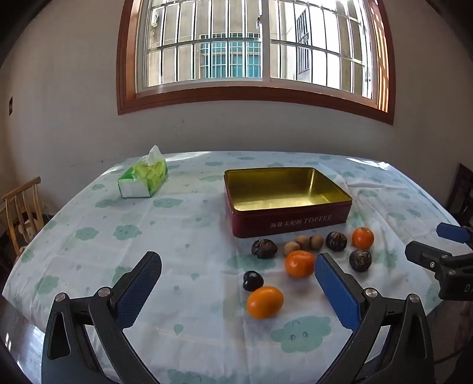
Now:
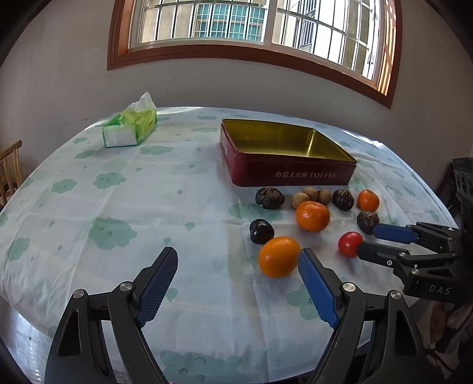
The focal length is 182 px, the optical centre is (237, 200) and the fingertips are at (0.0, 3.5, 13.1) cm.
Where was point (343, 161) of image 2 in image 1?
[338, 202]
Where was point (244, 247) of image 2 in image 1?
[238, 293]
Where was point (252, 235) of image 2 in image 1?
[244, 284]
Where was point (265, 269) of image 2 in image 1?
[251, 312]
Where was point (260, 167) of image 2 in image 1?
[256, 221]
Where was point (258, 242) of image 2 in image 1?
[249, 290]
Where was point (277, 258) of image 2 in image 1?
[261, 304]
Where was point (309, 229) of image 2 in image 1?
[296, 276]
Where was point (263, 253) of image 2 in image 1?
[250, 300]
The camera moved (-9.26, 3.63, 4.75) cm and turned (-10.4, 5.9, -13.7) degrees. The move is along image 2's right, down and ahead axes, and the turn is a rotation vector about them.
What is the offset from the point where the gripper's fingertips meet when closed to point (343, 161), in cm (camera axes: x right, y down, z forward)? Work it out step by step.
In image 1: (338, 202)
Lens distortion: too large to triangulate
Estimated depth ~ 27.0 cm
Right of the camera ~ 18.4 cm
Down from the camera ~ -6.6 cm
From the fingertips = (right, down, depth) - fingertips = (18.4, -6.6, 27.0) - (0.0, 3.5, 13.1) = (18.4, -10.1, 13.9) cm
Is that point where the fingertips would close? no
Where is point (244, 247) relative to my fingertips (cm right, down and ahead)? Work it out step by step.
In image 1: (238, 293)
Lens distortion: too large to triangulate
Estimated depth ~ 17.9 cm
Right of the camera = (x - centre x) * depth / focal length = (244 - 237) * 17.9 / 182 = 0.7 cm
Down from the camera = (y - centre y) * depth / focal length = (247 - 200) * 17.9 / 182 = 4.6 cm
From the fingertips = (right, down, depth) - fingertips = (0.7, 4.6, 17.9) - (0.0, 3.5, 13.1) = (0.7, 1.1, 4.8) cm
Is that point where the fingertips would close? no
